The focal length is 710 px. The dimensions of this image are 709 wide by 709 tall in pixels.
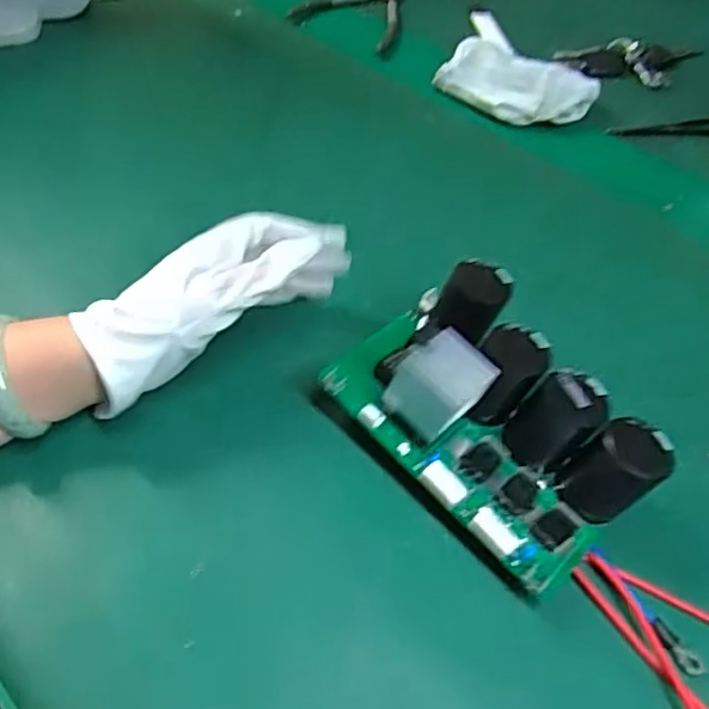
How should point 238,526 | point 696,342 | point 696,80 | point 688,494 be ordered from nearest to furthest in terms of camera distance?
point 238,526 < point 688,494 < point 696,342 < point 696,80

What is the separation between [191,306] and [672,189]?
1.392 feet

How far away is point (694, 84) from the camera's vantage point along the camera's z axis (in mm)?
706

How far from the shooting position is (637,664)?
1.234ft

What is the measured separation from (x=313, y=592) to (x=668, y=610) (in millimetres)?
177

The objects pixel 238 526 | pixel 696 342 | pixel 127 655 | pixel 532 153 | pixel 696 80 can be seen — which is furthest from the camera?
pixel 696 80

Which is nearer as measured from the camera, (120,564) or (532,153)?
(120,564)

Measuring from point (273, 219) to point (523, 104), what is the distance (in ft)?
1.016

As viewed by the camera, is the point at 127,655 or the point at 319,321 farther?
the point at 319,321

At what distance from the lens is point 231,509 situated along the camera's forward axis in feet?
1.264

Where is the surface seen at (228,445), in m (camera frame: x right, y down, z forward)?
(-0.074, 0.051, 0.407)

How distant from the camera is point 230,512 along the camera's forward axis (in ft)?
1.261

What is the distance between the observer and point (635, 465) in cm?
37.4

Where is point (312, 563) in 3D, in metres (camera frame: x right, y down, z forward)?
(-0.024, 0.106, 0.377)

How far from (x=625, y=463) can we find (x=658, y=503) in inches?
2.74

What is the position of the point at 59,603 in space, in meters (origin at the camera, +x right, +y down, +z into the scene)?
(-0.147, 0.122, 0.346)

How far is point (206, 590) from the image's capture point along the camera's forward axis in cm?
36.1

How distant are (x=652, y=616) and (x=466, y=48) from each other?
474mm

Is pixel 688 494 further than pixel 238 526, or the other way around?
pixel 688 494

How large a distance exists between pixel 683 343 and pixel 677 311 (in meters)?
0.029

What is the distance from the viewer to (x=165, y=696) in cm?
33.3

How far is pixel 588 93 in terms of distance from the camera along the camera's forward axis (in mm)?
627

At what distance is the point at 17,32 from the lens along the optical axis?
0.607m
